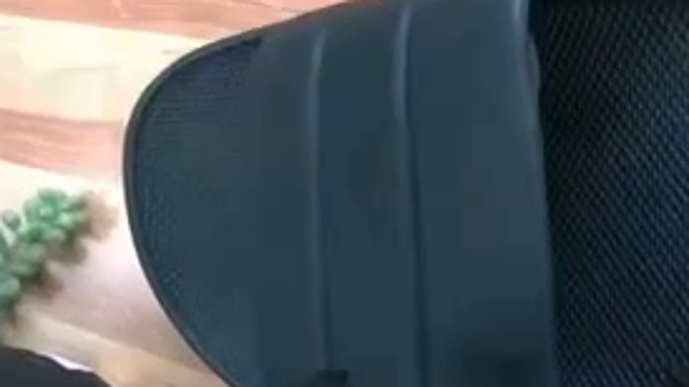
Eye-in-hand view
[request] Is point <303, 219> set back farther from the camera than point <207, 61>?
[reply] No.
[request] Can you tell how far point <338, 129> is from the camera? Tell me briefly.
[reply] It's roughly 0.136 m from the lens.
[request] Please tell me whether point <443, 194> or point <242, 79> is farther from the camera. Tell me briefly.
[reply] That would be point <242, 79>.
